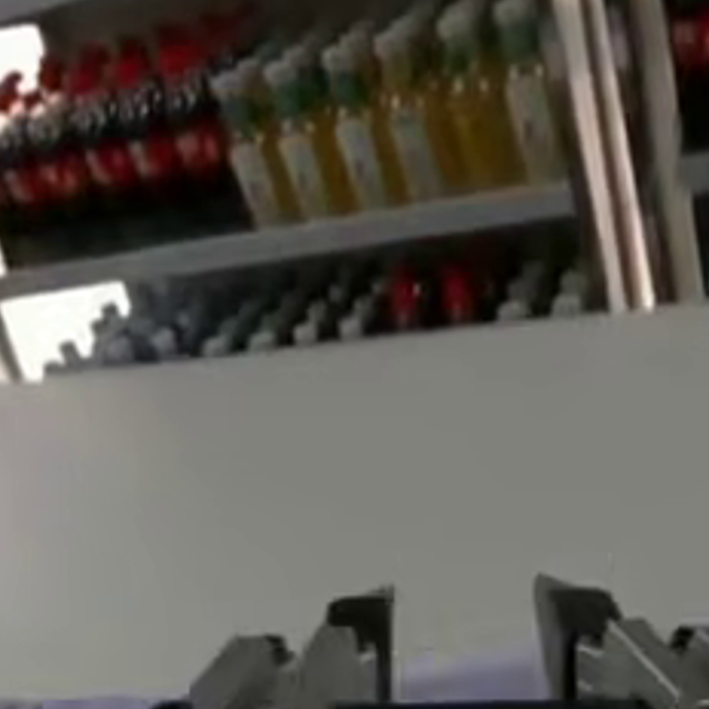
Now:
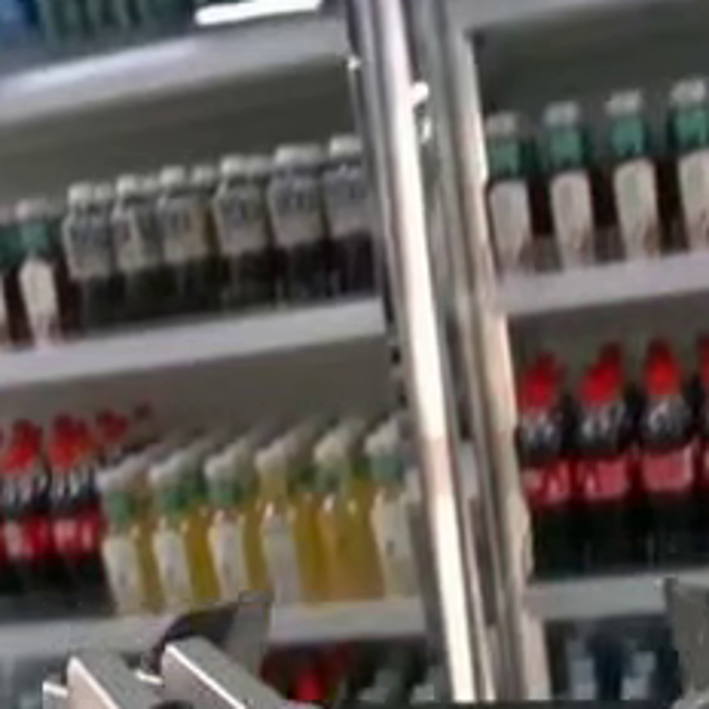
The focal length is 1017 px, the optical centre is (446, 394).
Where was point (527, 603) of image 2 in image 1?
[678, 177]
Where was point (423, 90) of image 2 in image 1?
out of view
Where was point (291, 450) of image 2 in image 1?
[413, 31]
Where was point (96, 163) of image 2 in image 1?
out of view
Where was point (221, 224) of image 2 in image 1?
out of view
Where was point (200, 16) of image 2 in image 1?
out of view
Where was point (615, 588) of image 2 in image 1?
out of view
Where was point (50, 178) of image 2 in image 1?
out of view
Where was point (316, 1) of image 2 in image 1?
out of view
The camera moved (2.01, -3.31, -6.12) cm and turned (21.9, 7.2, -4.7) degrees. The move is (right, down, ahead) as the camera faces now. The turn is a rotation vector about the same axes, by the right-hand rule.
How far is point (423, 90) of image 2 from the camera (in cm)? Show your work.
Match in image 1: out of view, so can't triangulate
Estimated depth ≈ 108.0 cm
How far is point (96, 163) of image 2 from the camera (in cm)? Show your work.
Match in image 1: out of view, so can't triangulate
Estimated depth ≈ 159.4 cm
